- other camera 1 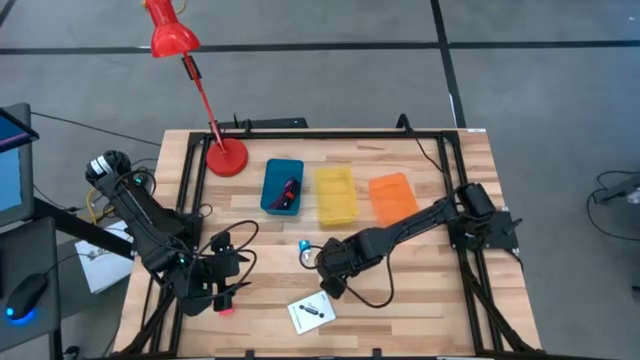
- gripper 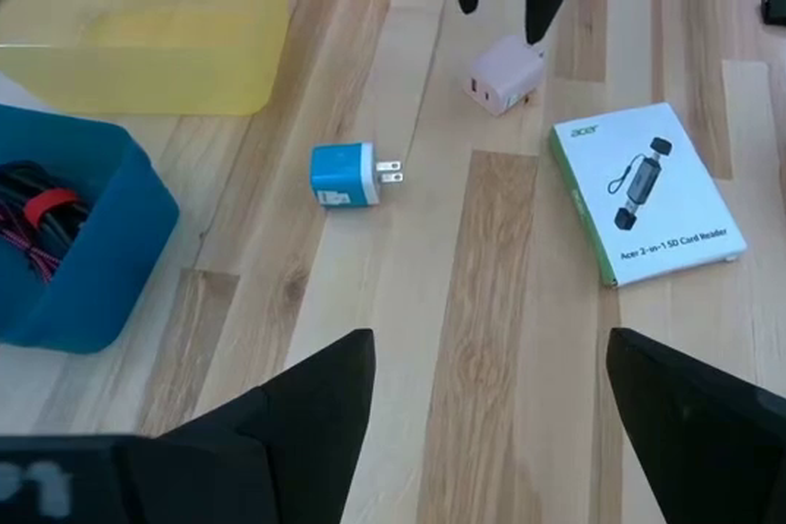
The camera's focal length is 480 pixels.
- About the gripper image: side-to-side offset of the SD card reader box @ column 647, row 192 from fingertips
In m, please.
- I'd say 0.113 meters right.
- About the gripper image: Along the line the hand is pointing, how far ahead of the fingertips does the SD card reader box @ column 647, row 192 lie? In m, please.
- 0.203 meters more.
